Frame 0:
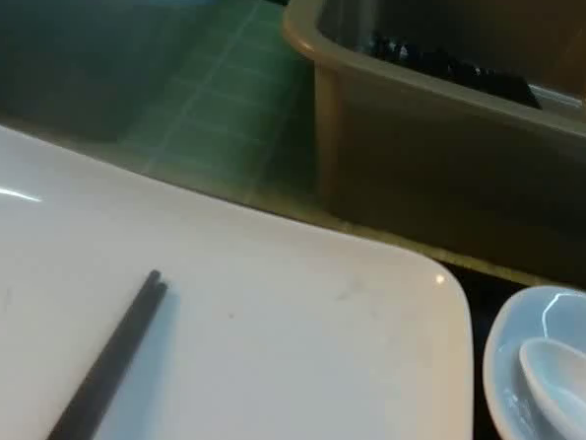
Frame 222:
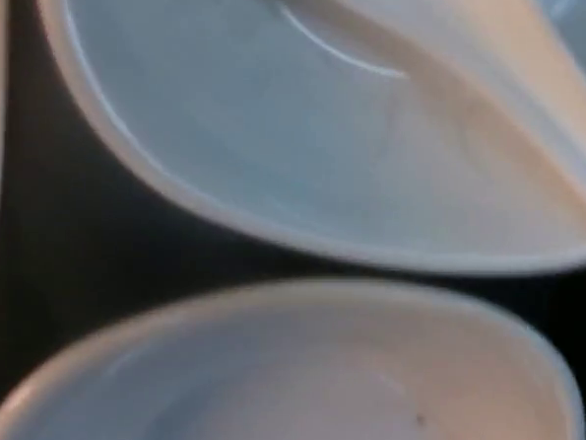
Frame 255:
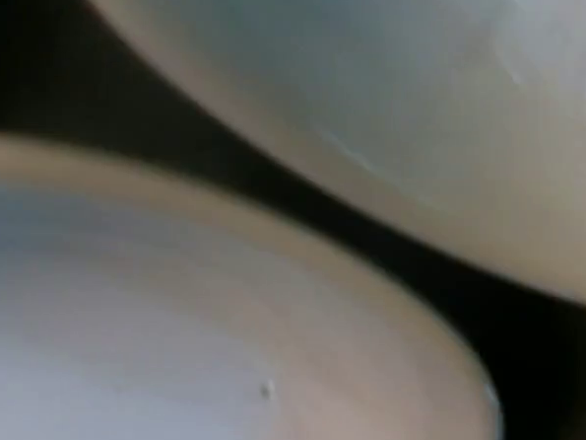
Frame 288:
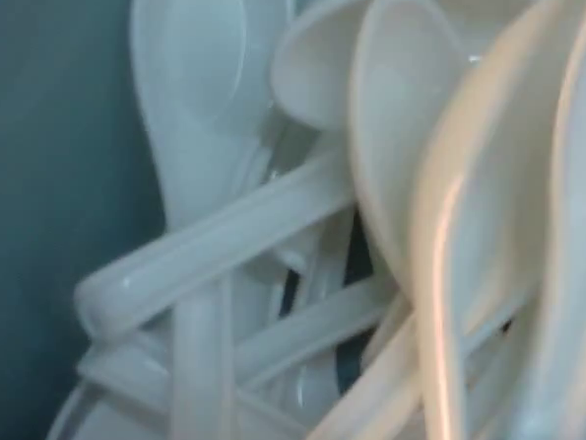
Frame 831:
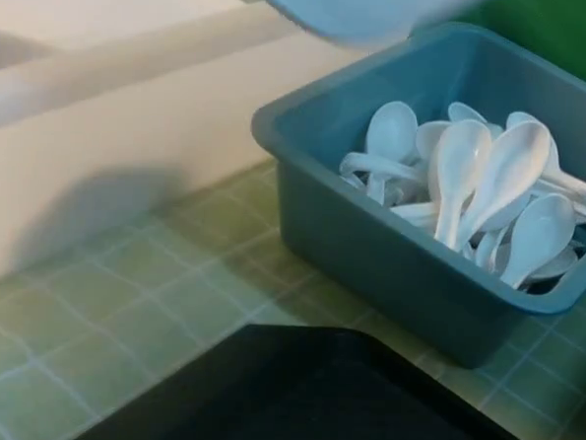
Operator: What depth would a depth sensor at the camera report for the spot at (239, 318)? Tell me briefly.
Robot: I'd estimate 56.1 centimetres.
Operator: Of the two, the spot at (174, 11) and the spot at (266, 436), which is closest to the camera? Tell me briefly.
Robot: The nearer one is the spot at (266, 436).
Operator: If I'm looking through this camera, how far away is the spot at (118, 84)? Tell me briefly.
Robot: 48.9 centimetres or so.
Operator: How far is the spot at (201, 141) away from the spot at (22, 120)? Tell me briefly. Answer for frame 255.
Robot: ~2.2 centimetres
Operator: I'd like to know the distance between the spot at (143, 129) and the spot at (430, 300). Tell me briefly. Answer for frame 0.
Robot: 18.5 centimetres or so.
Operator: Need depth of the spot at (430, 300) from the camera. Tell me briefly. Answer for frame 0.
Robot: Maybe 36.4 centimetres.
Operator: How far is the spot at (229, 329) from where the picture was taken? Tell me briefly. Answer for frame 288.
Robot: The spot at (229, 329) sits about 19.6 centimetres away.
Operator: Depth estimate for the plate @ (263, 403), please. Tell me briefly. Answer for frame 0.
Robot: Roughly 31.7 centimetres.
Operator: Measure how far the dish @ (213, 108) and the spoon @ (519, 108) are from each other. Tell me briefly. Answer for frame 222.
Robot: It's about 6.0 centimetres.
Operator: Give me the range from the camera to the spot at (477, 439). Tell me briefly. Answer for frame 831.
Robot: About 51.1 centimetres from the camera.
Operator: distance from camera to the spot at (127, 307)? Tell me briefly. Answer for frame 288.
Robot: Around 19.4 centimetres.
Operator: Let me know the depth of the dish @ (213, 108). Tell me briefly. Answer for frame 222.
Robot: 17.9 centimetres.
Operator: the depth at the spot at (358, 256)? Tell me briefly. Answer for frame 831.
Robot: 56.6 centimetres or so.
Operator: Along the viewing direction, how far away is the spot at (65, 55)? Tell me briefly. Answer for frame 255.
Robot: About 11.7 centimetres.
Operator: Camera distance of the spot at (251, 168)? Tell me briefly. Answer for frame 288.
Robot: I'd estimate 20.9 centimetres.
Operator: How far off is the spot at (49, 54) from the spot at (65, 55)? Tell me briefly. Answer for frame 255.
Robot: roughly 0.2 centimetres
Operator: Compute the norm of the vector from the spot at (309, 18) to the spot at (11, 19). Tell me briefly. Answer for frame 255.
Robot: Looks like 3.5 centimetres.
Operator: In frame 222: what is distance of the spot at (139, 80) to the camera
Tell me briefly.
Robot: It's about 17.5 centimetres away.
